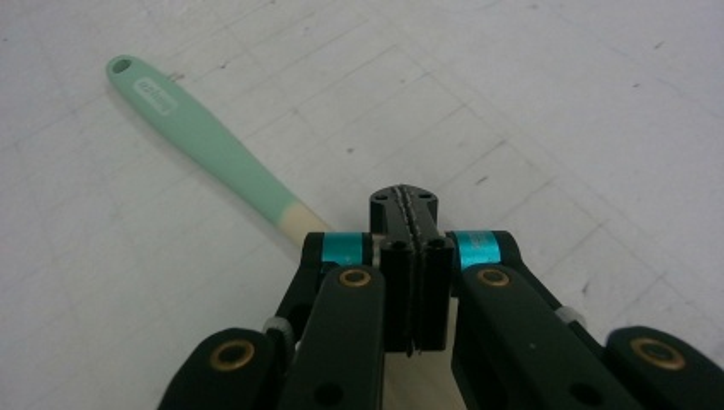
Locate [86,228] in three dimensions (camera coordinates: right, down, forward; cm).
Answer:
(-9.2, 0.8, 12.3)

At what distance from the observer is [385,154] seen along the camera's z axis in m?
0.125

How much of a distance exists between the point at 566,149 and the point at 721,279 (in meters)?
0.053

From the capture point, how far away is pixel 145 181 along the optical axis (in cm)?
12.9

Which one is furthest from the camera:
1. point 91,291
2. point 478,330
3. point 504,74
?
point 504,74

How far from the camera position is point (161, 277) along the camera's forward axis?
4.46 inches

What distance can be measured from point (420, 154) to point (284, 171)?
1.82 inches

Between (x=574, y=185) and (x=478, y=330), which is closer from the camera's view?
(x=478, y=330)

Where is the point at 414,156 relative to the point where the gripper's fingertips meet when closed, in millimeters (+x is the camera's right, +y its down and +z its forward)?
(9, -23, 11)

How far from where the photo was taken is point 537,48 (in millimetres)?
139

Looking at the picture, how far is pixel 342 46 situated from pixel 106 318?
12.4 cm

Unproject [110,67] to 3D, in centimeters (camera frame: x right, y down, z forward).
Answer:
(-10.5, -5.7, 15.4)

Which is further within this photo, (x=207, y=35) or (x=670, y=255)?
(x=207, y=35)

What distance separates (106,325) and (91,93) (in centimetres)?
9.7

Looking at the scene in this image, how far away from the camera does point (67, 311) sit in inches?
4.38

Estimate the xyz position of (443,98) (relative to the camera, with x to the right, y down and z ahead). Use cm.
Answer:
(2.9, -3.8, 13.3)

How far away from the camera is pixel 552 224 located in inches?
4.31

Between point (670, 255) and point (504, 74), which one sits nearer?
point (670, 255)

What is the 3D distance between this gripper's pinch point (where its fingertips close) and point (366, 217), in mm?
8

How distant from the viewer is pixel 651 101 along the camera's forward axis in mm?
125

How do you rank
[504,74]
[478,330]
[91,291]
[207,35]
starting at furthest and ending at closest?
1. [207,35]
2. [504,74]
3. [91,291]
4. [478,330]

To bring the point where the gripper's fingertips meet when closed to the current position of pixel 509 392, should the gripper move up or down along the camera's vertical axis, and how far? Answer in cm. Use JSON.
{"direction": "down", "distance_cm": 2.0}

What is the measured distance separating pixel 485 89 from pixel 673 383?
0.107 m

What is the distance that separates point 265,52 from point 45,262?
10.7 centimetres

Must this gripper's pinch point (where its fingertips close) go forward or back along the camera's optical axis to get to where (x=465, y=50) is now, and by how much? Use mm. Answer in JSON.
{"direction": "forward", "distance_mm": 29}

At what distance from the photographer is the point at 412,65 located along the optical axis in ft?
0.461

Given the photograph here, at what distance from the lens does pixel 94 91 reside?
150 mm
